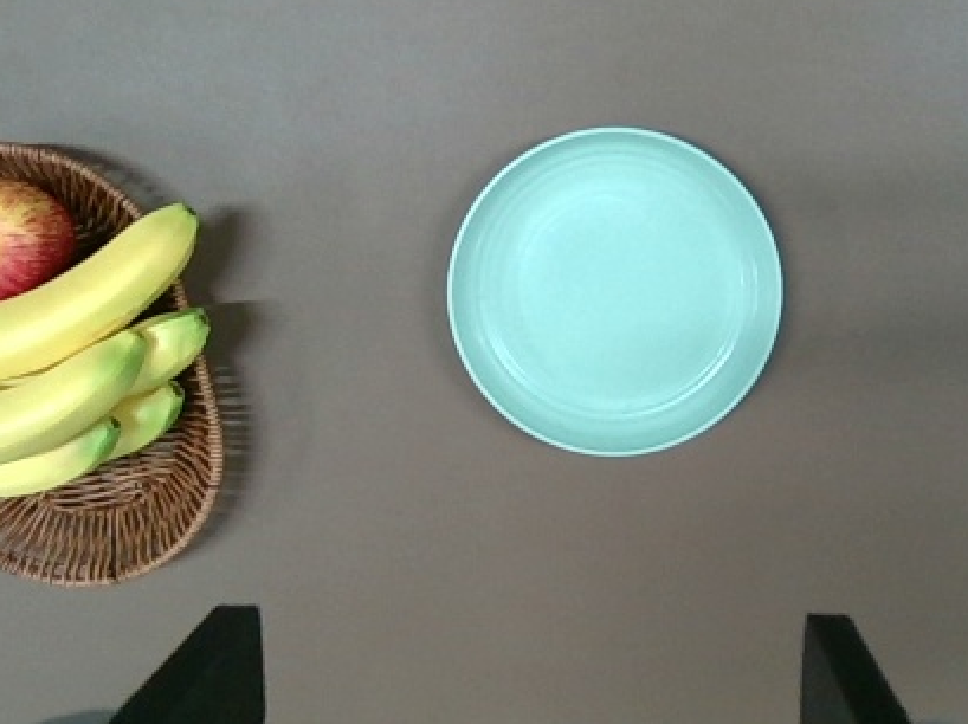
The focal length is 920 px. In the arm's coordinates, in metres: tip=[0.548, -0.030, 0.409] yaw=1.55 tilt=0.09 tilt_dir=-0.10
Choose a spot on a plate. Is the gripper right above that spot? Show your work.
Plate: pixel (614, 292)
Spot straight below the gripper: (580, 304)
Offset right in the image ≈ 0.021 m
Offset up in the image ≈ 0.007 m
Image right, in the arm's axes = (cos(yaw), sin(yaw)) = (cos(1.55), sin(1.55)) = (0.021, 1.000)
Image up, in the arm's axes = (-sin(yaw), cos(yaw)) = (-1.000, 0.021)
Move = offset right * image right + offset up * image up = 0.021 * (0.021, 1.000) + 0.007 * (-1.000, 0.021) = (-0.007, 0.021) m
Target = tip + move = (0.548, -0.030) + (-0.007, 0.021) = (0.541, -0.009) m
Distance to move = sqrt((-0.007)^2 + 0.021^2) = 0.022 m
Lined up (within 0.02 m)? 0.022 >= 0.02, so no
